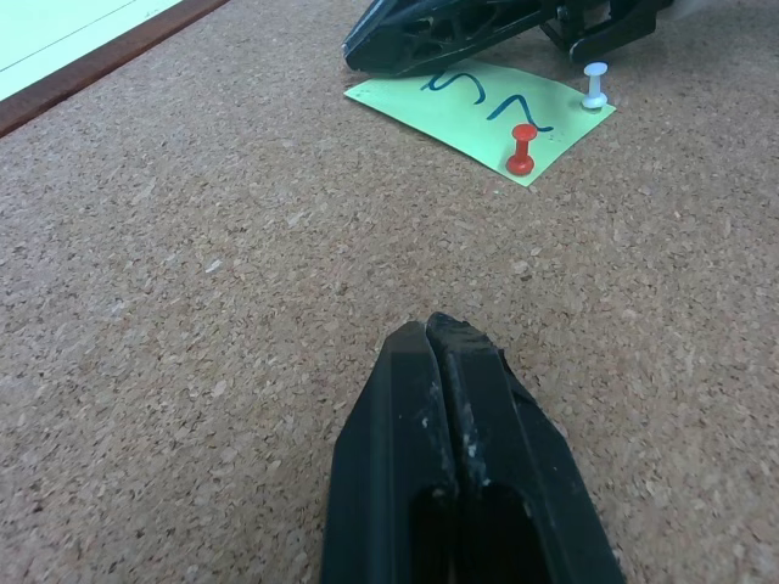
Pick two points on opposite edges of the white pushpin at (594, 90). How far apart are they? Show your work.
Actual size ≈ 1.5 cm
Endpoints: (594, 62), (594, 110)
Size in pixels = 110 - 62 = 48 px
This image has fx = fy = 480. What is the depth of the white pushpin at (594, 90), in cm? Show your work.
Depth = focal length · actual size / size in pixels = 480 · 1.5 / 48 = 15.0 cm
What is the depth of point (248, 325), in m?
0.112
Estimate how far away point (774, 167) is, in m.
0.138
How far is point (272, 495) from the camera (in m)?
0.088
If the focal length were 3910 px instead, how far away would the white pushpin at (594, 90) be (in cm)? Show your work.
Depth = focal length · actual size / size in pixels = 3910 · 1.5 / 48 = 122.2 cm
